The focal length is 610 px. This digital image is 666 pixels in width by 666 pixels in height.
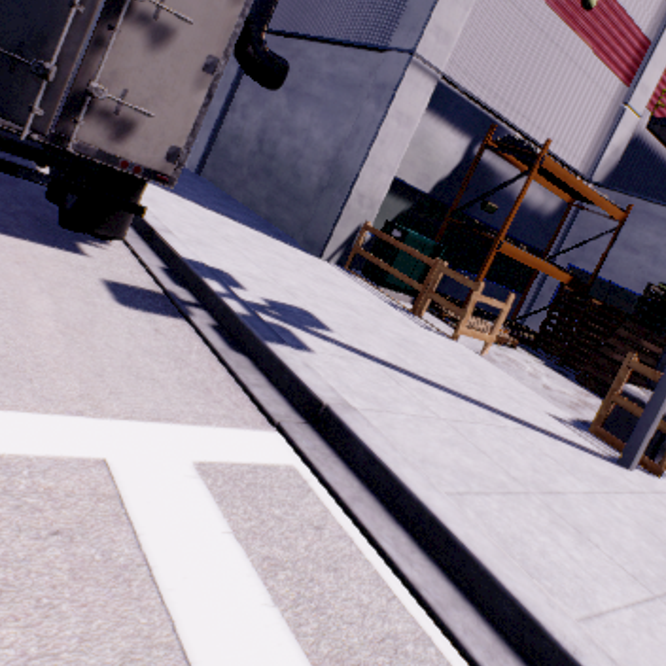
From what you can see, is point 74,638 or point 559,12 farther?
point 559,12

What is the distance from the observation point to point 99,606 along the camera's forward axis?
114 inches

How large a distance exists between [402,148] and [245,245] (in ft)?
15.0

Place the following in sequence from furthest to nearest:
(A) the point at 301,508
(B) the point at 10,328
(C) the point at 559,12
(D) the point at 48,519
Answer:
(C) the point at 559,12
(B) the point at 10,328
(A) the point at 301,508
(D) the point at 48,519

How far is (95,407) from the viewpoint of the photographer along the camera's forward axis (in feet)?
14.4

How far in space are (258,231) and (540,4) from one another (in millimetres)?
8883

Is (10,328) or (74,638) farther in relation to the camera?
(10,328)

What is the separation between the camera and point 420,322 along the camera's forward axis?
37.3ft

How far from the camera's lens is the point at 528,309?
18.4 m

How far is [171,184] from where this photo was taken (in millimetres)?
7240

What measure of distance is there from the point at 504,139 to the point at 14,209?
10.5 m

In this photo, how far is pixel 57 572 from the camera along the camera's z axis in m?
2.98

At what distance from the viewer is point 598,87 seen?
16.0 meters

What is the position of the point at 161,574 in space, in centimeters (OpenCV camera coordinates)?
(-81, 115, 322)

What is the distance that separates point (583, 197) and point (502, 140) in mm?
3763

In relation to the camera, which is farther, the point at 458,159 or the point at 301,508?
the point at 458,159

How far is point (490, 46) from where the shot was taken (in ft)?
44.2

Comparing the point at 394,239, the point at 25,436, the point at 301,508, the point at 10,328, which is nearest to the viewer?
the point at 25,436

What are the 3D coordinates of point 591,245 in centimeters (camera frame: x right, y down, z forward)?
(771, -263, 1715)

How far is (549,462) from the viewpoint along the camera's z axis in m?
6.57

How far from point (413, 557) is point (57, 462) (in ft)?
7.34

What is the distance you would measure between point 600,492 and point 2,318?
582 cm

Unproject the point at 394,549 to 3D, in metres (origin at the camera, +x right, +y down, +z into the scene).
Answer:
(0.42, 1.39, 4.11)
